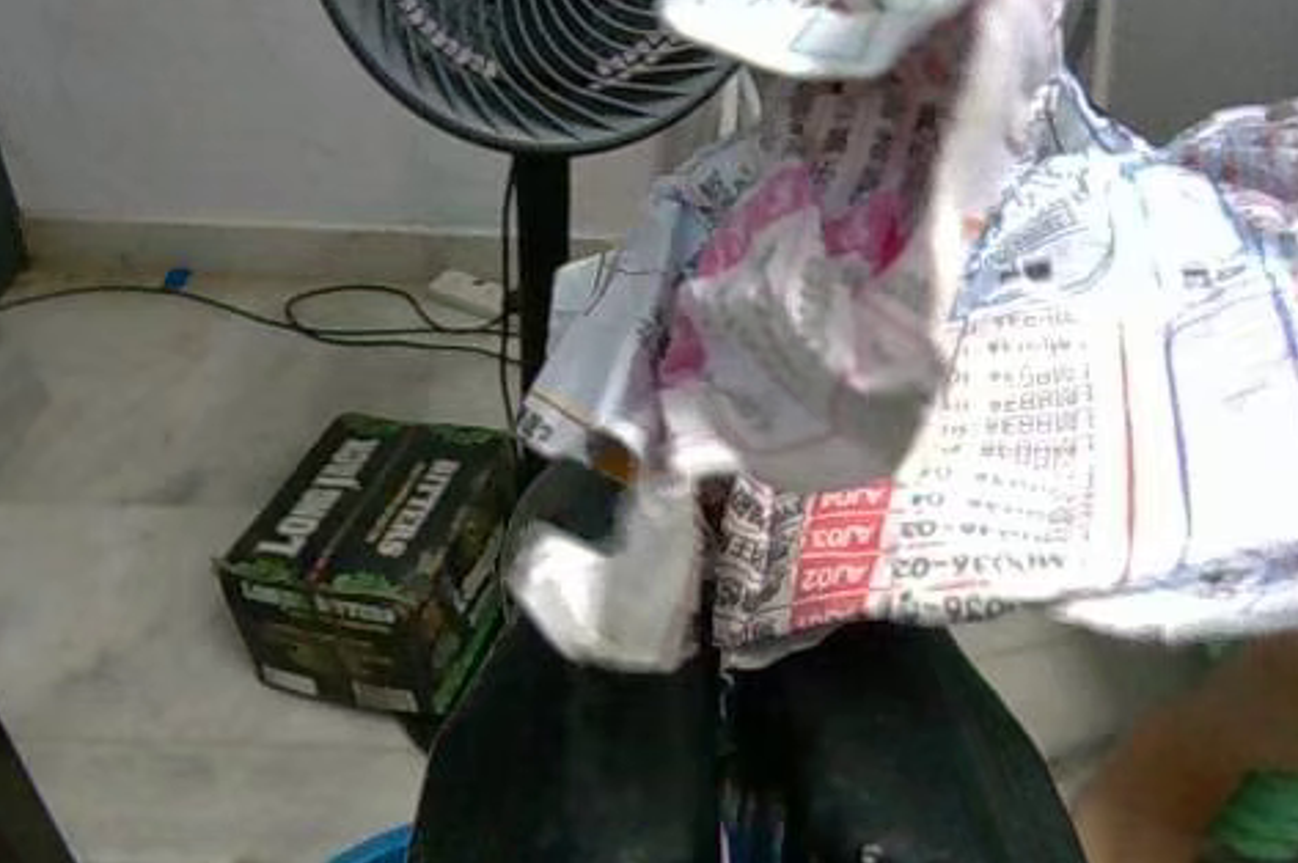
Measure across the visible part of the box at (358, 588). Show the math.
Physical size ~ 25.8 cm
Edge pixels: (343, 702), (382, 418)
Apparent size = sqrt((382 - 343)**2 + (702 - 418)**2) = 287 px
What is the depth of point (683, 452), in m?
0.062
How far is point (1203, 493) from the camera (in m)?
0.065
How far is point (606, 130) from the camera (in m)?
0.603
